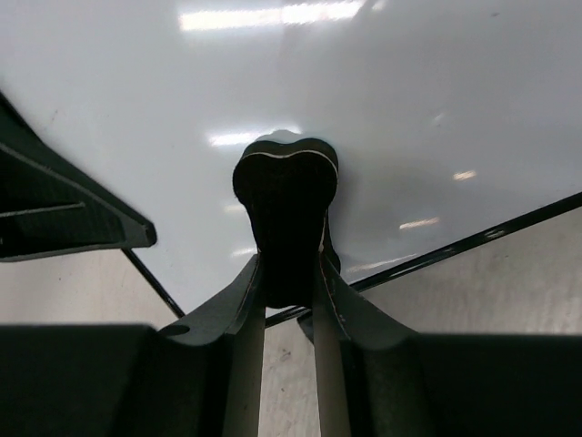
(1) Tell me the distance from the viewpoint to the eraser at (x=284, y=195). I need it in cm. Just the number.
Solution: 13.3
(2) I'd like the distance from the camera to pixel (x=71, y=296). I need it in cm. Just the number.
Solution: 32.4
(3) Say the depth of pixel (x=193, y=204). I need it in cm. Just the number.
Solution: 17.4
